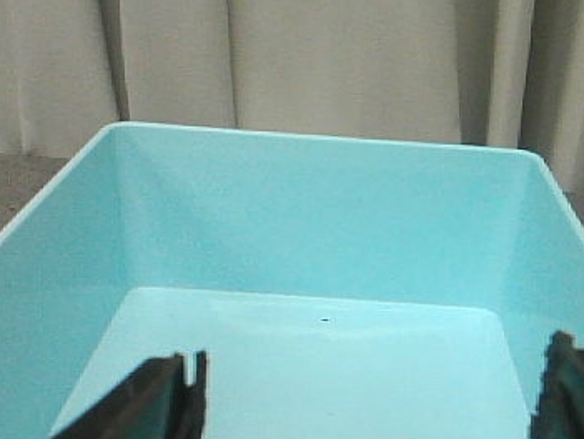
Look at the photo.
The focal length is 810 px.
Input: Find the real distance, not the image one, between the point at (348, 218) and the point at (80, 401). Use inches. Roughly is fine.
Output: 7 inches
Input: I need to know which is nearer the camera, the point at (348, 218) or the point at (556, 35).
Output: The point at (348, 218)
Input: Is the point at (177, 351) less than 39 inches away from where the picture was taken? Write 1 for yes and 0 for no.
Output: 1
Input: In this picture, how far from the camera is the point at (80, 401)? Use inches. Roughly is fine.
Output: 16 inches
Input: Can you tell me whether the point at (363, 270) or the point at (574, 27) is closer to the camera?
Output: The point at (363, 270)
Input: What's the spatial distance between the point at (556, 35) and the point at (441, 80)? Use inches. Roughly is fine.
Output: 4 inches
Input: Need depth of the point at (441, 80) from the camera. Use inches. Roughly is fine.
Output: 25 inches
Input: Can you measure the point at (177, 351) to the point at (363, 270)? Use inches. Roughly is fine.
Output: 5 inches
